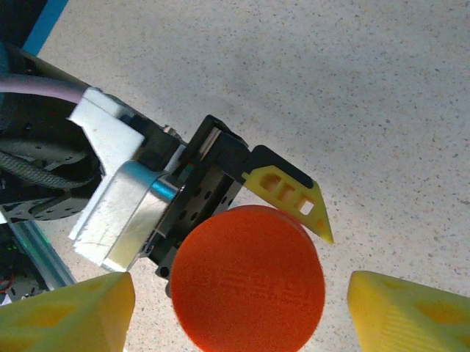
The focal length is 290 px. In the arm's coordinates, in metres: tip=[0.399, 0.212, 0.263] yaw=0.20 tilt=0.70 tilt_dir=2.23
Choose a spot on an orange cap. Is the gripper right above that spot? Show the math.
Orange cap: at (247, 285)
Going straight down, the gripper lands at: (240, 285)
Error right in the picture ≈ 0.004 m
Error up in the picture ≈ 0.001 m
Picture right, in the arm's axes = (cos(yaw), sin(yaw)) = (cos(0.20), sin(0.20)) = (0.980, 0.199)
Picture up, in the arm's axes = (-sin(yaw), cos(yaw)) = (-0.199, 0.980)
Move = error right × picture right + error up × picture up = 0.004 × (0.980, 0.199) + 0.001 × (-0.199, 0.980) = (0.004, 0.002) m
Target = tip + move = (0.399, 0.212) + (0.004, 0.002) = (0.403, 0.214) m
Distance to move = √(0.004² + 0.002²) = 0.004 m
Lined up (within 0.02 m)? 0.004 < 0.02, so yes
